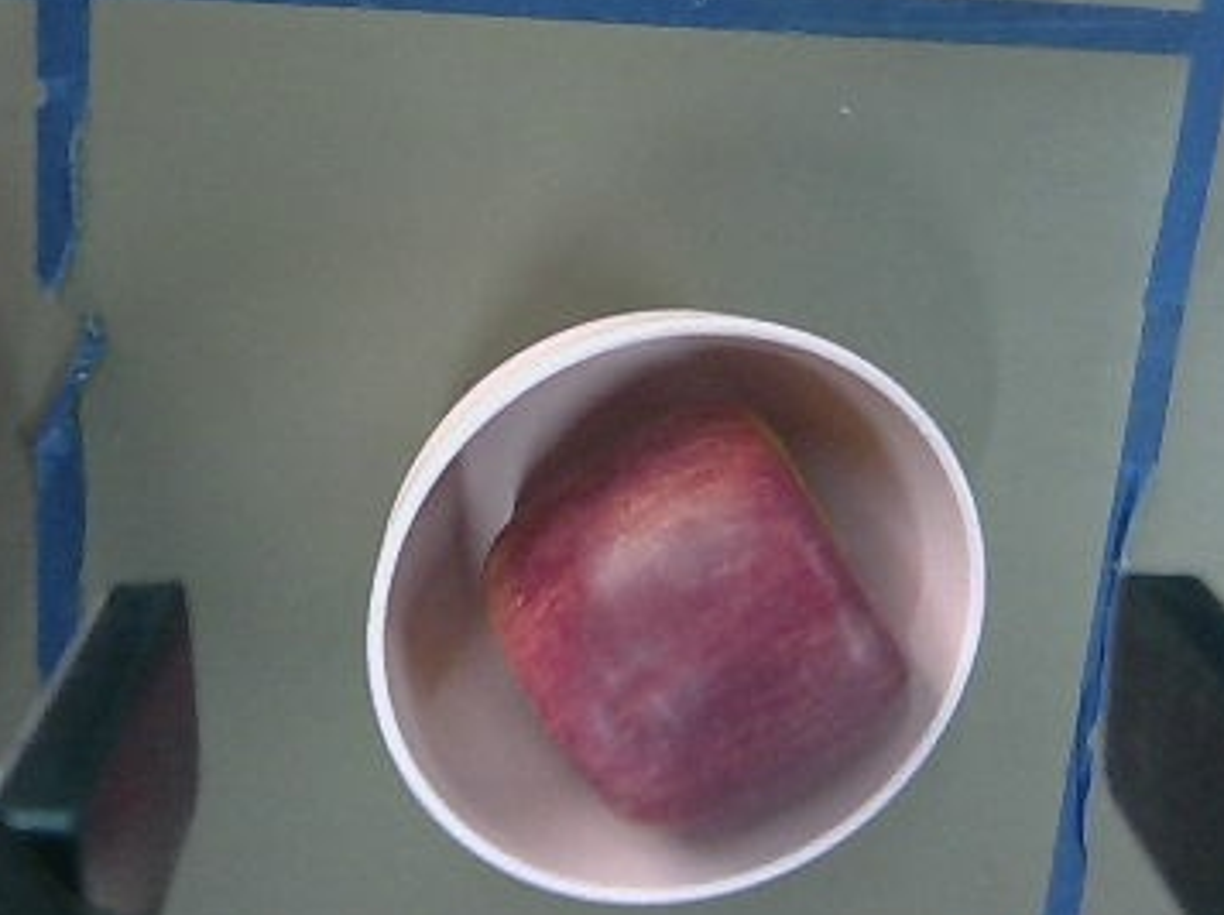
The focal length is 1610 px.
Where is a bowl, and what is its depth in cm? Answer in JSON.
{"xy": [471, 745], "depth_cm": 30.7}
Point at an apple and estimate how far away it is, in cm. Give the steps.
Position in the image: (690, 635)
Edges: (534, 703), (830, 537)
Span in the image = sqrt((830 - 534)**2 + (703 - 537)**2) = 339 px
Real span ~ 6.0 cm
Depth = focal length * real span / span in the image = 1610 * 6.0 / 339 = 28.5 cm
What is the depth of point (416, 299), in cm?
32.4
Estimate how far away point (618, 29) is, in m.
0.32
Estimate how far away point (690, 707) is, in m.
0.28
